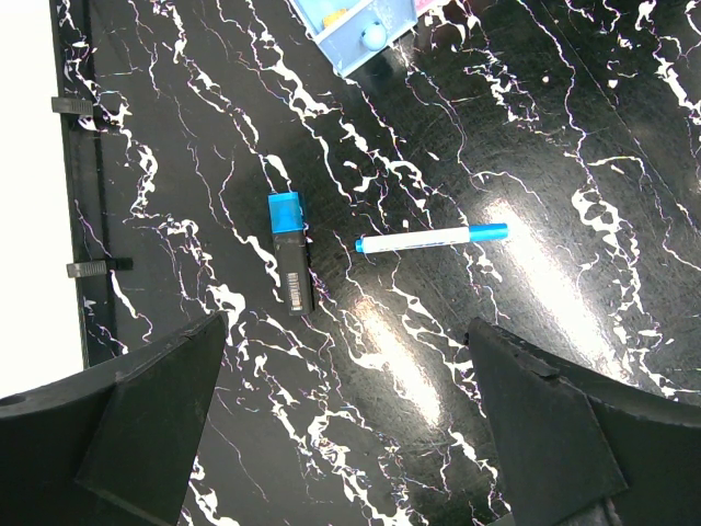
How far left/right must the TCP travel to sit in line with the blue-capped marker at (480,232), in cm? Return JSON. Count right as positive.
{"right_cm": 10.4}

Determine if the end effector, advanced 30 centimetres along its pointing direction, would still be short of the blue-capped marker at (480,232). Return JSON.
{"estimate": false}

